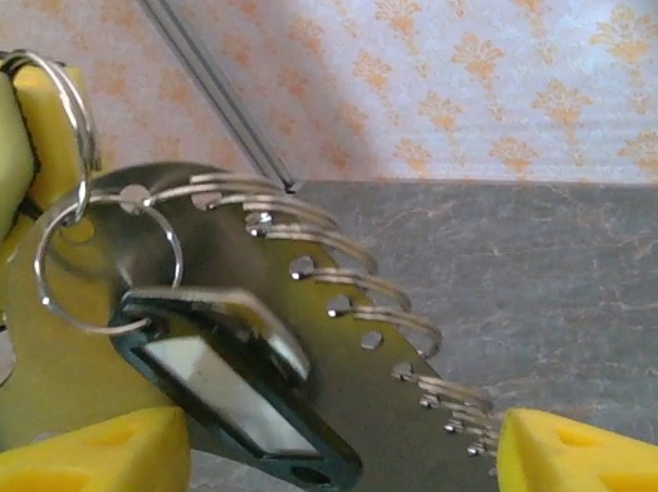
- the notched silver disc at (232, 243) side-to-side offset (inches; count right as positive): -0.6
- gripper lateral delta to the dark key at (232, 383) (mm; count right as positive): -15
